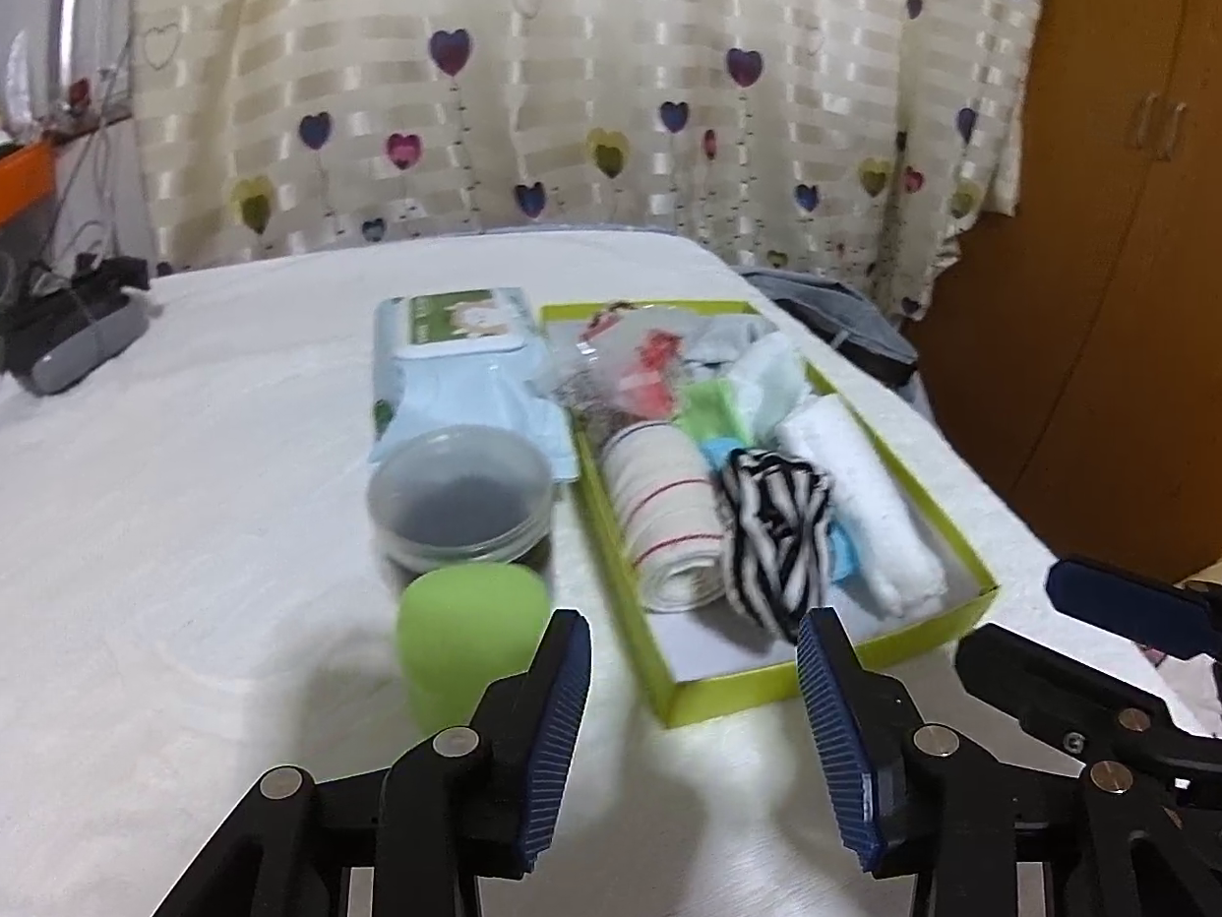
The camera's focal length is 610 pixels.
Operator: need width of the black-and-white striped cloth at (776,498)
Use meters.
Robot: Approximately 0.038 m.
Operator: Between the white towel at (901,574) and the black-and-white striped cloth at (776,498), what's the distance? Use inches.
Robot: Just about 2.8 in.
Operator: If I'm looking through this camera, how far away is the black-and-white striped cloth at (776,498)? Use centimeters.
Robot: Somewhere near 21.4 cm.
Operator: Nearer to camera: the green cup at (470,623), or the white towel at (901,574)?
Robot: The green cup.
